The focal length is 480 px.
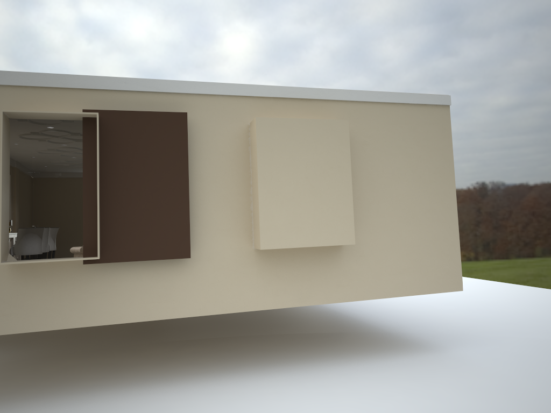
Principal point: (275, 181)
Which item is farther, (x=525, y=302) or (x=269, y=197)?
(x=525, y=302)

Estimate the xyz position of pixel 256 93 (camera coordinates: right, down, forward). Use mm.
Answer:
(-203, -955, 5218)

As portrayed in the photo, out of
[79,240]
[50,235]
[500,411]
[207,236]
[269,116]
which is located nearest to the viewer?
[500,411]

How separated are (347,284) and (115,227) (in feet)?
8.41

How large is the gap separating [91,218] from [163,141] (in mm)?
1010

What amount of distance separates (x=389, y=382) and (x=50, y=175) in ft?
34.4

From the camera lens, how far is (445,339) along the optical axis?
631 centimetres

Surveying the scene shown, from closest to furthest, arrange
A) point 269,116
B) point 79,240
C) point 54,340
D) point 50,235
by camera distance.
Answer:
point 269,116, point 54,340, point 50,235, point 79,240

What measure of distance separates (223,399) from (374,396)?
4.63 ft

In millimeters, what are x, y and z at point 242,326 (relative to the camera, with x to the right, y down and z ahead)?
(-520, 2328, 7608)

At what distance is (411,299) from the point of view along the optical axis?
954cm

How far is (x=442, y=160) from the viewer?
586 cm

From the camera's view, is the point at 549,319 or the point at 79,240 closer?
the point at 549,319

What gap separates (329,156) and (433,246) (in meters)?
1.78

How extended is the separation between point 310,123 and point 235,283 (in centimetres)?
186

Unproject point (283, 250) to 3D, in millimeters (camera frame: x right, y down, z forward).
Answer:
(84, 750, 5152)

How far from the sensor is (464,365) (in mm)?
5170

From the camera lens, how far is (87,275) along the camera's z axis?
4.56m

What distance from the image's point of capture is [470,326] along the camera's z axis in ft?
22.9

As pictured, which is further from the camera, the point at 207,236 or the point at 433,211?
the point at 433,211

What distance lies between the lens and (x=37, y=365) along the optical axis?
586 cm

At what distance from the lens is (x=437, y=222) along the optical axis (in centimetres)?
576

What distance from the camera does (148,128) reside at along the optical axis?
473 cm
